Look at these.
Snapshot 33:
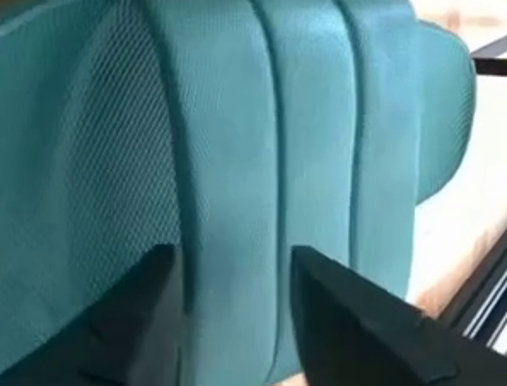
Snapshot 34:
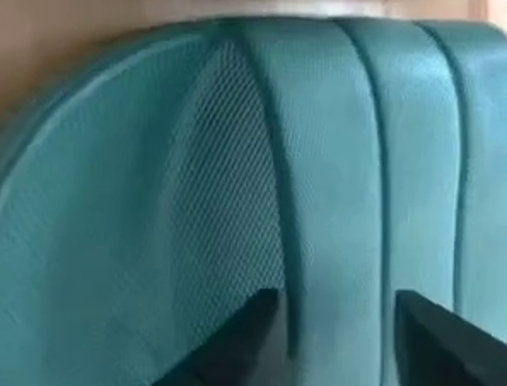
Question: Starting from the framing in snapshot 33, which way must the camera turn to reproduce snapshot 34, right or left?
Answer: Left

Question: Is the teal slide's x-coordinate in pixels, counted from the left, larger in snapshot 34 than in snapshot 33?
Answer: Yes

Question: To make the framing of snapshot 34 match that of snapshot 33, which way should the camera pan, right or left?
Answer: Right

